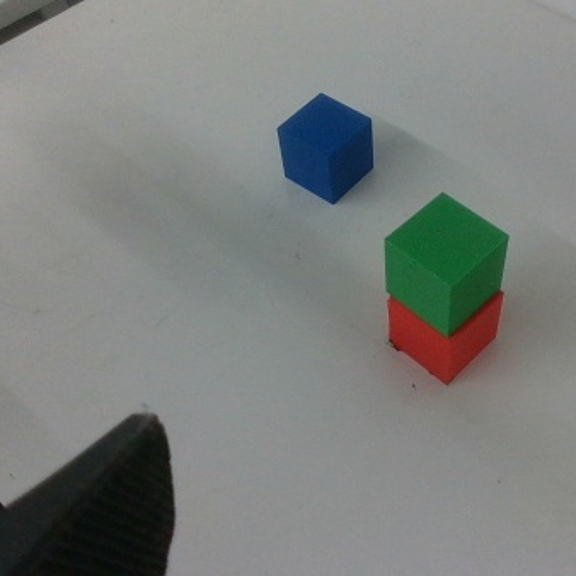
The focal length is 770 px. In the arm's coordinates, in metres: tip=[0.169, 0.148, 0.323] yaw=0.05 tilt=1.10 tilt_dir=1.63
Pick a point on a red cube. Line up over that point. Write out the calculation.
Red cube: pixel (443, 353)
Where the gripper would land: below the image
Gap right in the image ≈ 0.038 m
Gap up in the image ≈ 0.221 m
Image right, in the arm's axes = (cos(yaw), sin(yaw)) = (cos(0.05), sin(0.05)) = (0.999, 0.050)
Image up, in the arm's axes = (-sin(yaw), cos(yaw)) = (-0.050, 0.999)
Move = gap right × image right + gap up × image up = 0.038 × (0.999, 0.050) + 0.221 × (-0.050, 0.999) = (0.027, 0.223) m
New position = tip + move = (0.169, 0.148) + (0.027, 0.223) = (0.196, 0.371) m
Length of the move = √(0.027² + 0.223²) = 0.225 m
Already lined up (within 0.02 m)? 0.225 ≥ 0.02, so no
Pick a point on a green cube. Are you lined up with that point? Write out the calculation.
Green cube: pixel (449, 246)
Where the gripper would land: below the image
Gap right in the image ≈ 0.038 m
Gap up in the image ≈ 0.239 m
Image right, in the arm's axes = (cos(yaw), sin(yaw)) = (cos(0.05), sin(0.05)) = (0.999, 0.050)
Image up, in the arm's axes = (-sin(yaw), cos(yaw)) = (-0.050, 0.999)
Move = gap right × image right + gap up × image up = 0.038 × (0.999, 0.050) + 0.239 × (-0.050, 0.999) = (0.026, 0.241) m
New position = tip + move = (0.169, 0.148) + (0.026, 0.241) = (0.195, 0.389) m
Length of the move = √(0.026² + 0.241²) = 0.242 m
Lined up (within 0.02 m)? 0.242 ≥ 0.02, so no
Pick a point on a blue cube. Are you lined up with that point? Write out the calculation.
Blue cube: pixel (326, 147)
Where the gripper would land: below the image
Gap right in the image ≈ -0.036 m
Gap up in the image ≈ 0.379 m
Image right, in the arm's axes = (cos(yaw), sin(yaw)) = (cos(0.05), sin(0.05)) = (0.999, 0.050)
Image up, in the arm's axes = (-sin(yaw), cos(yaw)) = (-0.050, 0.999)
Move = gap right × image right + gap up × image up = -0.036 × (0.999, 0.050) + 0.379 × (-0.050, 0.999) = (-0.055, 0.377) m
New position = tip + move = (0.169, 0.148) + (-0.055, 0.377) = (0.114, 0.525) m
Length of the move = √((-0.055)² + 0.377²) = 0.381 m
Lined up (within 0.02 m)? 0.381 ≥ 0.02, so no
